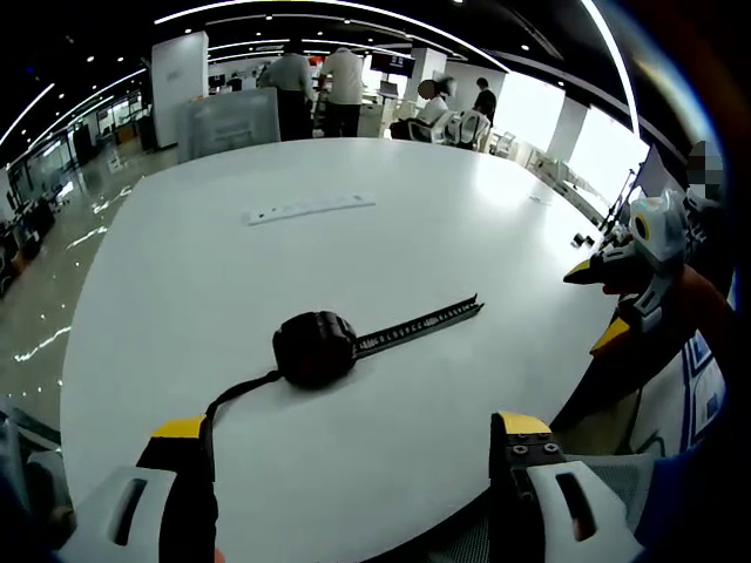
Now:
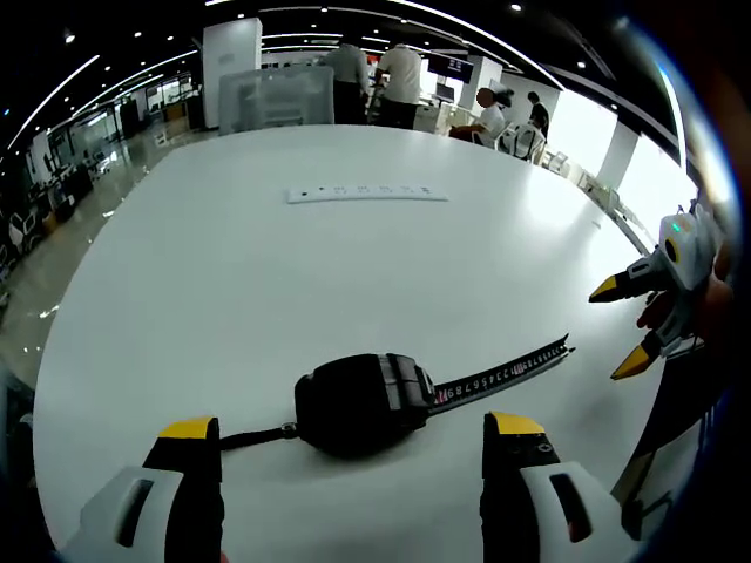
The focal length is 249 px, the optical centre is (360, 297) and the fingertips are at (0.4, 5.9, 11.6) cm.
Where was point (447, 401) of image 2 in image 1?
[373, 347]
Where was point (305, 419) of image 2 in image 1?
[283, 362]
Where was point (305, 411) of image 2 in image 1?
[282, 356]
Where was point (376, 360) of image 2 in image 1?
[315, 313]
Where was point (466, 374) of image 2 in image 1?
[385, 327]
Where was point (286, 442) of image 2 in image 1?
[272, 384]
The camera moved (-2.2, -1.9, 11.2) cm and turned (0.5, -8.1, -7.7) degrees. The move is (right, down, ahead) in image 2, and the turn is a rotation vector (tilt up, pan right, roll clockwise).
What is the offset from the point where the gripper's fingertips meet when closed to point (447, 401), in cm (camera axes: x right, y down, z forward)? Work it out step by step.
Same point in image 1: (373, 347)
Lens distortion: too large to triangulate
Depth by eye ~ 18.6 cm
Right of the camera ~ 7.3 cm
Down from the camera ~ 8.7 cm
From the fingertips = (right, down, depth) - fingertips = (7.3, 8.7, 18.6) - (0.4, 5.9, 11.6) = (6.9, 2.8, 7.0) cm
Between the fingers? no
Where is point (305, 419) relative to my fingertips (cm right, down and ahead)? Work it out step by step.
Same point in image 1: (283, 362)
Lens distortion: too large to triangulate
Depth by eye ~ 12.8 cm
Right of the camera ~ -3.1 cm
Down from the camera ~ 7.0 cm
From the fingertips = (right, down, depth) - fingertips = (-3.1, 7.0, 12.8) - (0.4, 5.9, 11.6) = (-3.5, 1.1, 1.2) cm
Between the fingers? maybe
